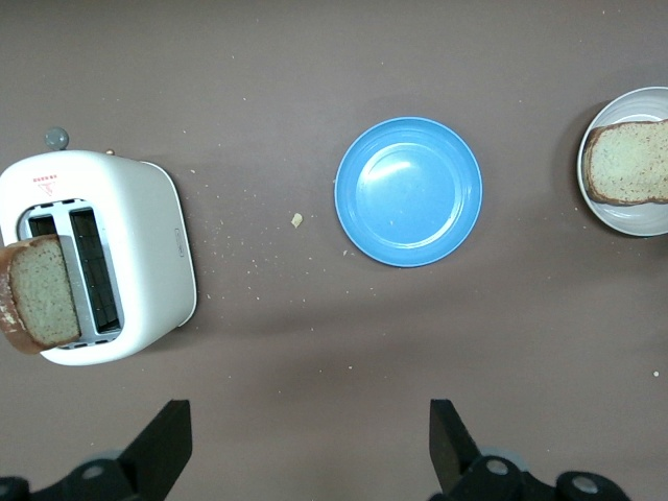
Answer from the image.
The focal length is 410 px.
[request] Would it be wrong to say the toaster is in the right half of the picture?
[reply] yes
[request] If the toaster were pushed a little toward the right edge of the frame, would it get farther from the centre?
[reply] no
